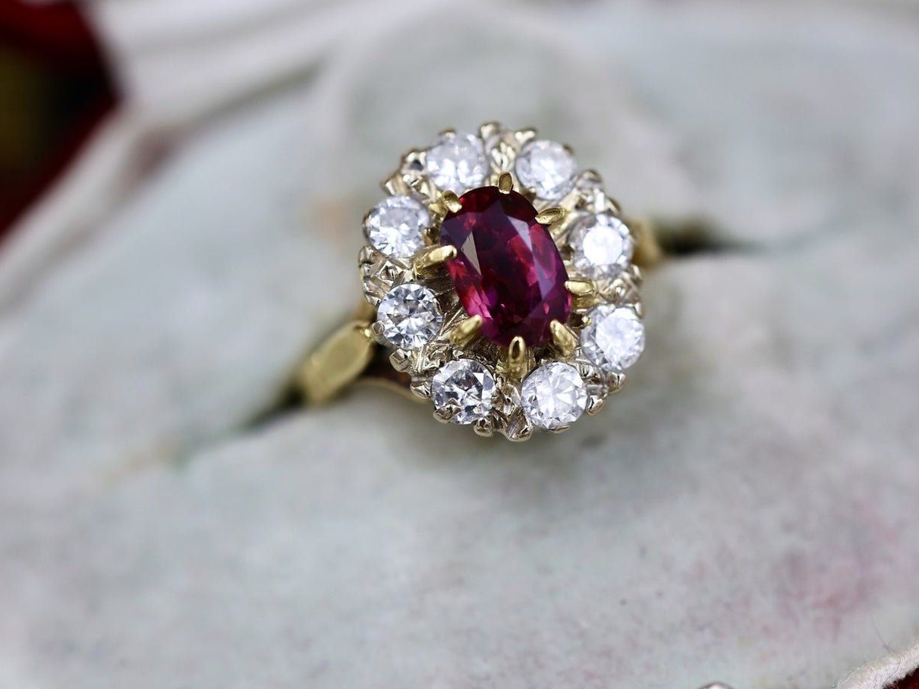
Can you measure the gold ring @ 493,287 to the red gemstone @ 505,267?

0.1 centimetres

Could you estimate how far the gold ring @ 493,287 is from the camera?

7.6 centimetres

